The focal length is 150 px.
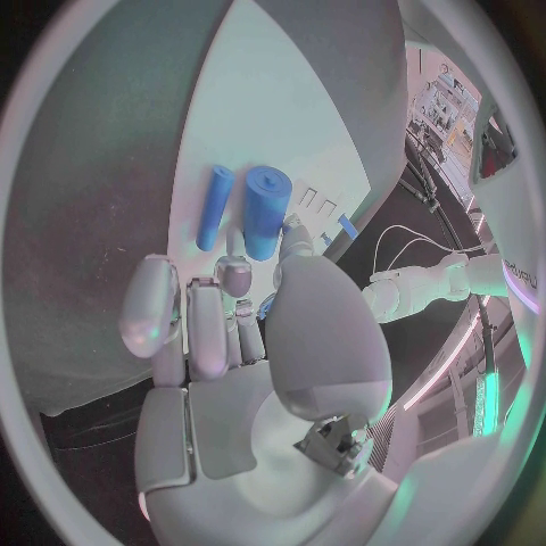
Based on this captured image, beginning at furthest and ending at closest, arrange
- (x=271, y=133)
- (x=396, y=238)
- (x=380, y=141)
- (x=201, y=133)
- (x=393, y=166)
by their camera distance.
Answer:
(x=396, y=238) > (x=393, y=166) > (x=380, y=141) > (x=271, y=133) > (x=201, y=133)

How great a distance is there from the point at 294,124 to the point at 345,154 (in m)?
0.102

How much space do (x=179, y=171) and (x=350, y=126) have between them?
178mm

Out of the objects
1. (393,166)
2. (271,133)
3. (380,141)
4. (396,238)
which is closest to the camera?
(271,133)

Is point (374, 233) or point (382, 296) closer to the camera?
point (382, 296)

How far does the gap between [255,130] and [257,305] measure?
0.308m

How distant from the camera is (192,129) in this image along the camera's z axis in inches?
2.48

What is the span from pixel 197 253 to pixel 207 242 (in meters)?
0.030

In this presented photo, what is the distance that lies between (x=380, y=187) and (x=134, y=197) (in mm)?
540

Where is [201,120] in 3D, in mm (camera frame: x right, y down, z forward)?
(-35, -65, 62)

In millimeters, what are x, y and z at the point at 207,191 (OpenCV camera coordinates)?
(-38, -41, 88)

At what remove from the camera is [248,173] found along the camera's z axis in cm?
9.9

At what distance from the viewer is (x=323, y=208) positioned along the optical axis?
0.186 meters

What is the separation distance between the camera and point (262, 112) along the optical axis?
77 mm

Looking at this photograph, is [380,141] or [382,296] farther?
[382,296]

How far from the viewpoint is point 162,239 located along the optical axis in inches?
3.91

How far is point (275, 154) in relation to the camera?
0.348 ft

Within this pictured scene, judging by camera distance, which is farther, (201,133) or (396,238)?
(396,238)

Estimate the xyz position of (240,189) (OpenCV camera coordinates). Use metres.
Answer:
(-0.021, -0.051, 0.111)

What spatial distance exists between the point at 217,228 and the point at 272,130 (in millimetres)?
68

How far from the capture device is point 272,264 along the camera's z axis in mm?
240

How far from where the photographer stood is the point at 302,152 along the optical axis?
120 millimetres

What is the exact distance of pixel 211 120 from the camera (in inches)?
2.56
